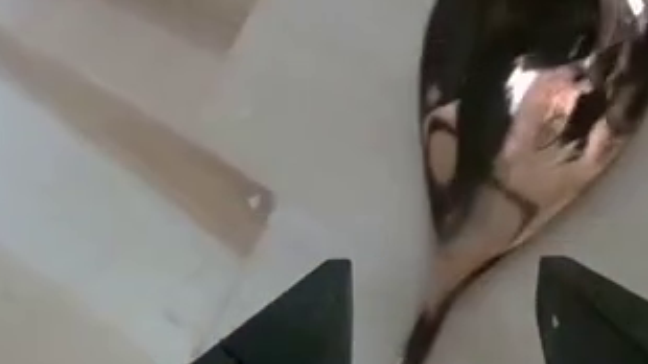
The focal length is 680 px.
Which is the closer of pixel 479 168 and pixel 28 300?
pixel 479 168

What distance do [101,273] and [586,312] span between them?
0.368 feet

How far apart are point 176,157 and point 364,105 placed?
0.145 ft

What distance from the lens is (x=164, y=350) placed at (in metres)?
0.152

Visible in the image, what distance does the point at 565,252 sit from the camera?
5.00 inches

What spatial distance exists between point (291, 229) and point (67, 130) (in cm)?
6.0

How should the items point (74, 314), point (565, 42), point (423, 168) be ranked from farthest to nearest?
point (74, 314) → point (423, 168) → point (565, 42)

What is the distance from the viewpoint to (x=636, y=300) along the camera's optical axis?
8.5 cm

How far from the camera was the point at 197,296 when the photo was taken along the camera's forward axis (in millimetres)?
151

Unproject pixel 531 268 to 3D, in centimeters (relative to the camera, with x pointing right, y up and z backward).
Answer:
(4.1, -1.7, -12.9)

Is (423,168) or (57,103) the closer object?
(423,168)

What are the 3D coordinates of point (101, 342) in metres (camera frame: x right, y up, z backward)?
(-0.049, -0.036, -0.157)

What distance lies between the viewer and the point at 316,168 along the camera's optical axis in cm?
14.4

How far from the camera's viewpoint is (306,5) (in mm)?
147

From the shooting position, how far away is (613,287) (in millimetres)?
89

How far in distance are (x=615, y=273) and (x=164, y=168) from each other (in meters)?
0.098

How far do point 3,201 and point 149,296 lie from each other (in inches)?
1.75

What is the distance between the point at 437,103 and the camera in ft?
0.387

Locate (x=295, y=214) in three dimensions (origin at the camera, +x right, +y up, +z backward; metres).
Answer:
(-0.006, -0.007, -0.145)

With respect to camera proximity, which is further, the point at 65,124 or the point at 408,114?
the point at 65,124

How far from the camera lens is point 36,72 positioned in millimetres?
167

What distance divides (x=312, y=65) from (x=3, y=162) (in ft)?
0.261

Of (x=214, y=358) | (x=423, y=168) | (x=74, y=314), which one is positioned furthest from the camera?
(x=74, y=314)
